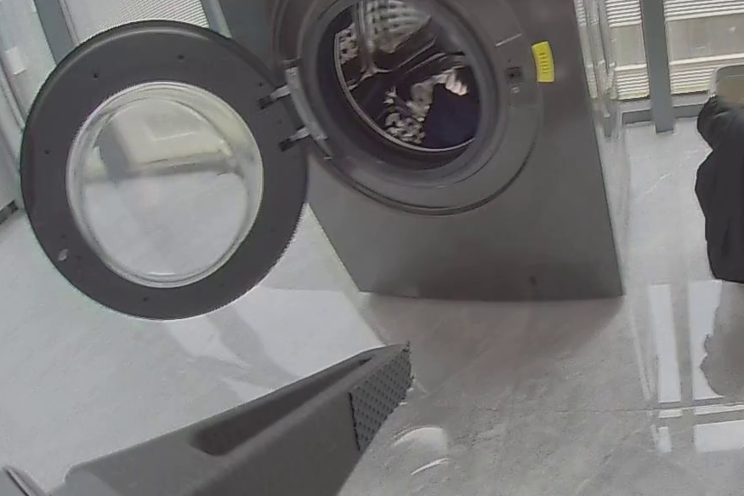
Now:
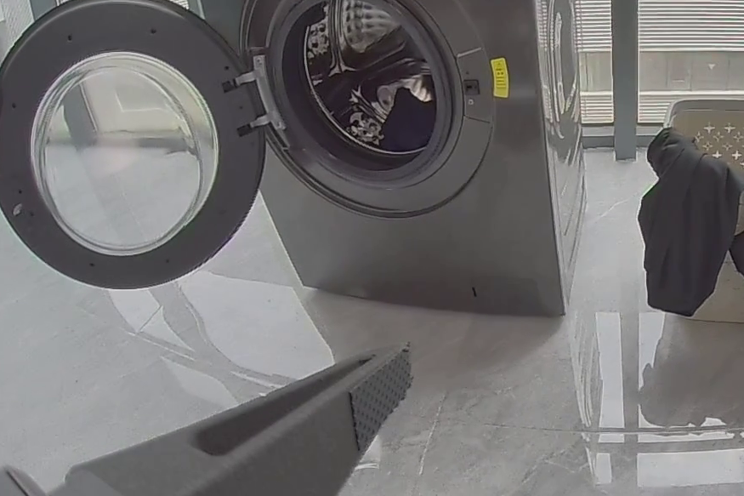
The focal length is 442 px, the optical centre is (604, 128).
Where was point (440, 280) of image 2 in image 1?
[498, 271]
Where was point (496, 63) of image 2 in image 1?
[539, 47]
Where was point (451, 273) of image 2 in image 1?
[508, 264]
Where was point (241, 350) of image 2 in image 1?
[301, 362]
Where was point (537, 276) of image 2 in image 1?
[594, 258]
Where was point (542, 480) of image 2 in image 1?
[621, 461]
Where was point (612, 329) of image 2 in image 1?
[663, 302]
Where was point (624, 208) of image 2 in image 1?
[669, 181]
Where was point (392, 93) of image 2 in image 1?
[427, 90]
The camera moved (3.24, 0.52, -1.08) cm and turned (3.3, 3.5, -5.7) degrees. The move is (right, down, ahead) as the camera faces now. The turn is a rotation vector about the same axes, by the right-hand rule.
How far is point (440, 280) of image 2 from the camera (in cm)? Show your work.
Same point in image 1: (498, 271)
Lens distortion: too large to triangulate
Estimated depth ≈ 76.2 cm
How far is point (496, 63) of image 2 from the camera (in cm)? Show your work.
Same point in image 1: (539, 47)
Lens distortion: small
Without the rotation = (539, 47) rotated by (-3.3, -3.5, 5.7) degrees = (519, 65)
Shift in x = 519 - 496 = 23 px
Pixels from centre = 519 - 604 = -85 px
Depth = (focal length × move right - pixels from centre × move ahead) / shift = (442 × 3.24 - (-85) × (-1.08)) / 23 = (1432.08 - 91.8) / 23 = 1340.28 / 23 = 58.3 cm
